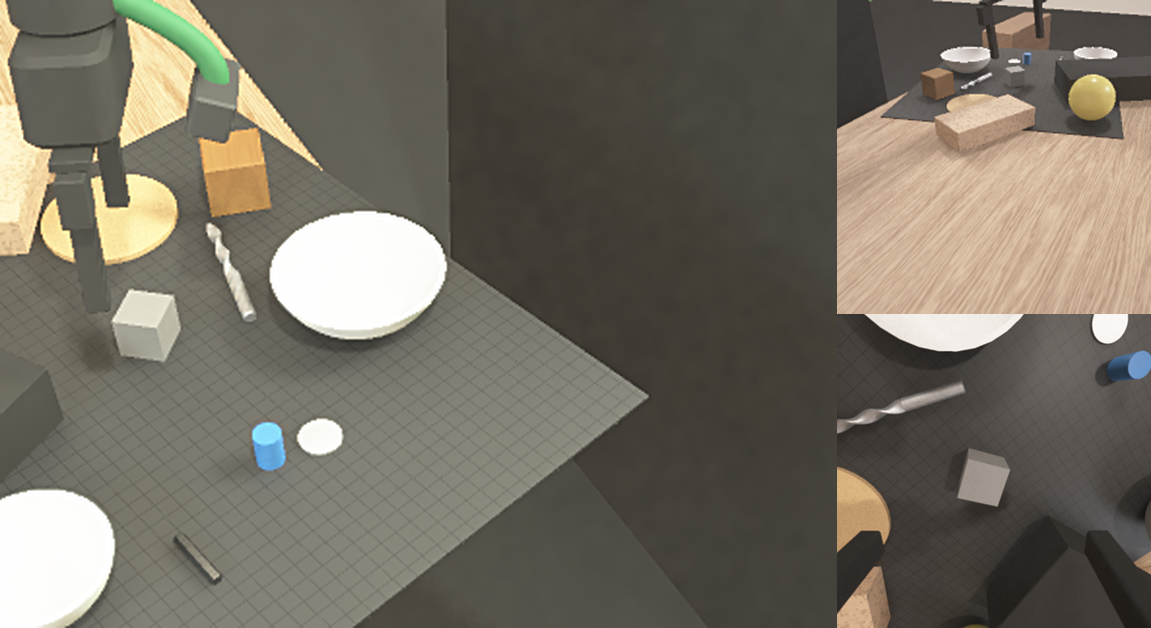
the coaster at pixel 845,510 depth value: 16cm
range the cap at pixel 1130,366 to the spot at 882,499: 20cm
d(the coin at pixel 1109,321, the box at pixel 1061,599): 20cm
range to the coin at pixel 1109,321: 14cm
the coaster at pixel 845,510 to the block at pixel 983,478 dist: 11cm
the spot at 939,442 depth estimate: 15cm
